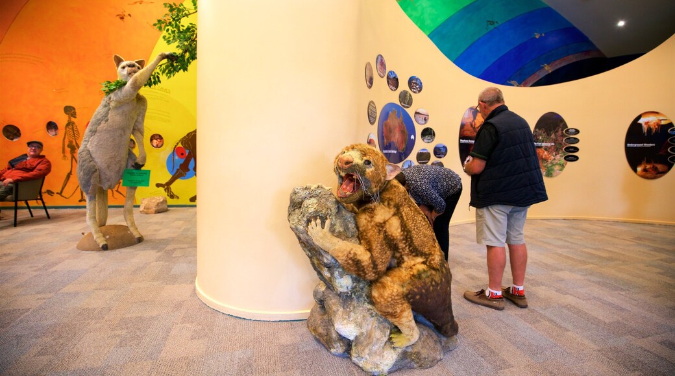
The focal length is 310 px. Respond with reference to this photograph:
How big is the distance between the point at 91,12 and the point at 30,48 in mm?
1214

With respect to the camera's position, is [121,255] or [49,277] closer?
[49,277]

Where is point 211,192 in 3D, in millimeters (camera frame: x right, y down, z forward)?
(-875, 34, 2158)

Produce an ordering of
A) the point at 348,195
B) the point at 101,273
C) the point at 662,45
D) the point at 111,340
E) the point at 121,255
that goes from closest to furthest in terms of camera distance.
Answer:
the point at 348,195, the point at 111,340, the point at 101,273, the point at 121,255, the point at 662,45

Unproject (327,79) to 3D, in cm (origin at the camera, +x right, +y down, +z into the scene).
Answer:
(-7, -70, 201)

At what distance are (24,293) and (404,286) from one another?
9.59ft

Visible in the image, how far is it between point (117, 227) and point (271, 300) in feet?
9.51

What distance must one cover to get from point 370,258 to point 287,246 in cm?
71

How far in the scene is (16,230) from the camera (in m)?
4.36

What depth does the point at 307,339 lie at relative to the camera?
1894 millimetres

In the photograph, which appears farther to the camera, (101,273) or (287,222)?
(101,273)

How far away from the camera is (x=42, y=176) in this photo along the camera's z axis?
4.89 metres

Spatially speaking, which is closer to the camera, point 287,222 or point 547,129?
point 287,222

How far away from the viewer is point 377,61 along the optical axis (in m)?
3.94

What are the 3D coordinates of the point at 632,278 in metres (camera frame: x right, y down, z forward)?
(2.95, 0.91, 3.10)

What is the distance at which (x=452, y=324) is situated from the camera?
1.77 metres

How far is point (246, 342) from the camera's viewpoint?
6.03ft

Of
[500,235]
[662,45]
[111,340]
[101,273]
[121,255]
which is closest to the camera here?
[111,340]

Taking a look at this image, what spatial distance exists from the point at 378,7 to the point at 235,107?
2799 mm

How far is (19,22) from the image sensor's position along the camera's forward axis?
5.47 meters

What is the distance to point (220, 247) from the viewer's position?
2.15 metres

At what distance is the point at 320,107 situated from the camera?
2008 millimetres

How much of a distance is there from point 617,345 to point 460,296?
98 centimetres
